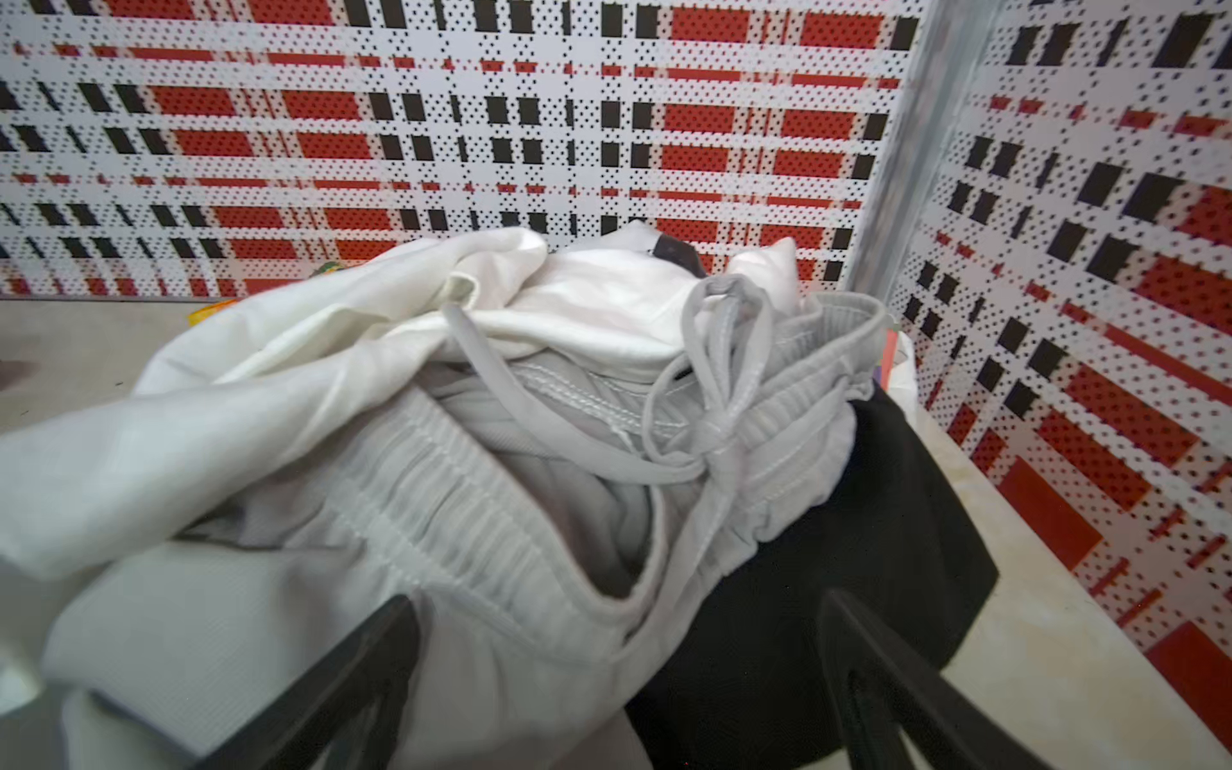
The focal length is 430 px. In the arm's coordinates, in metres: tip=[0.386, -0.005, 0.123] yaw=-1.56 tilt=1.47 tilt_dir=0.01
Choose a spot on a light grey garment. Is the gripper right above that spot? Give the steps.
Light grey garment: at (558, 573)
Where the gripper would land: (618, 633)
Gap right in the picture ≈ -0.014 m
Gap up in the picture ≈ 0.006 m
Picture right, in the arm's axes = (cos(yaw), sin(yaw)) = (cos(-1.56), sin(-1.56)) = (0.011, -1.000)
Picture up, in the arm's axes = (-sin(yaw), cos(yaw)) = (1.000, 0.011)
Move = gap right × picture right + gap up × picture up = -0.014 × (0.011, -1.000) + 0.006 × (1.000, 0.011) = (0.006, 0.014) m
Goal = tip + move = (0.386, -0.005) + (0.006, 0.014) = (0.392, 0.009) m
Length of the move = √(0.006² + 0.014²) = 0.015 m
Lined up (within 0.02 m)? 0.015 < 0.02, so yes
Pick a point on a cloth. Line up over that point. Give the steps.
Cloth: at (733, 707)
Where the gripper would land: (618, 633)
Gap right in the picture ≈ 0.036 m
Gap up in the picture ≈ 0.007 m (measured parallel to the ground, though from here the point appears below the landing spot)
Picture right, in the arm's axes = (cos(yaw), sin(yaw)) = (cos(-1.56), sin(-1.56)) = (0.011, -1.000)
Picture up, in the arm's axes = (-sin(yaw), cos(yaw)) = (1.000, 0.011)
Move = gap right × picture right + gap up × picture up = 0.036 × (0.011, -1.000) + 0.007 × (1.000, 0.011) = (0.007, -0.036) m
Goal = tip + move = (0.386, -0.005) + (0.007, -0.036) = (0.393, -0.041) m
Length of the move = √(0.007² + (-0.036)²) = 0.037 m
Lined up already (within 0.02 m)? 0.037 ≥ 0.02, so no
